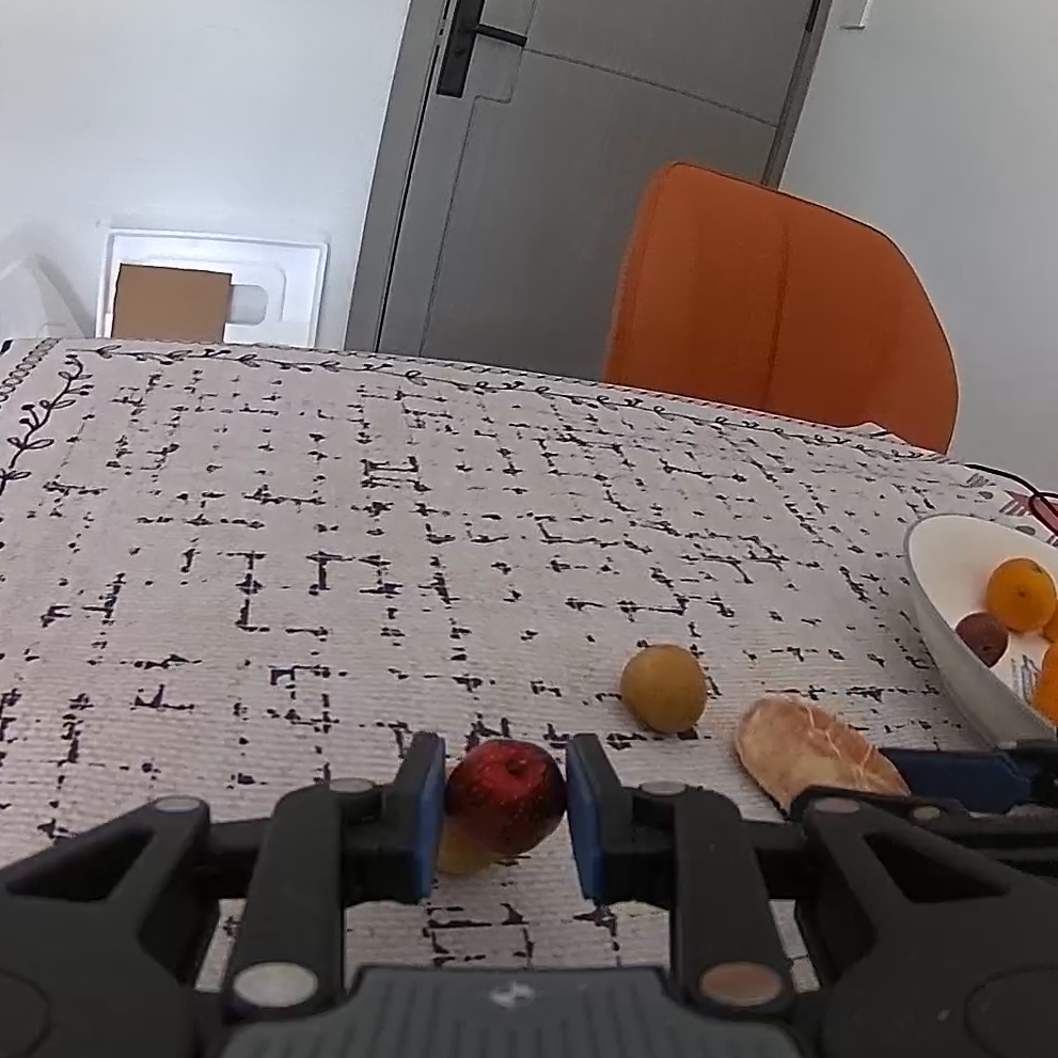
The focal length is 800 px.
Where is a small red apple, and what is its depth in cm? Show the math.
Position in the image: (503, 788)
Endpoints: (503, 858), (506, 740)
Size in pixels = √((506 - 503)² + (858 - 740)²) = 118 px
Real size ≈ 2.0 cm
Depth = focal length × real size / size in pixels = 800 × 2.0 / 118 = 13.6 cm
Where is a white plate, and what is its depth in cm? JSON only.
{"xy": [953, 552], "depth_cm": 34.6}
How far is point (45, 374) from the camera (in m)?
0.35
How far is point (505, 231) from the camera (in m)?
1.57
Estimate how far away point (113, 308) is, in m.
1.41
